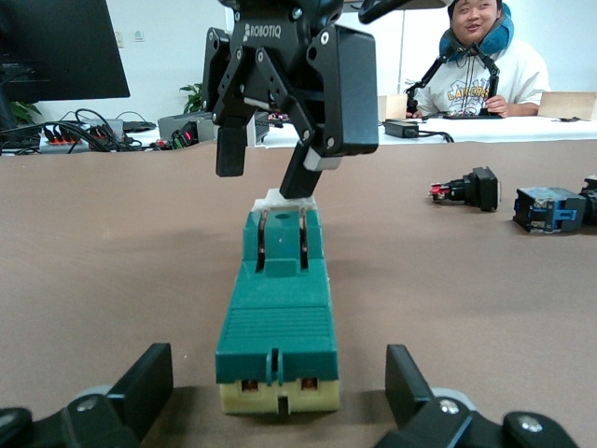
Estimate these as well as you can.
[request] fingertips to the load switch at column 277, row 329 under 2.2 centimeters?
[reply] nope
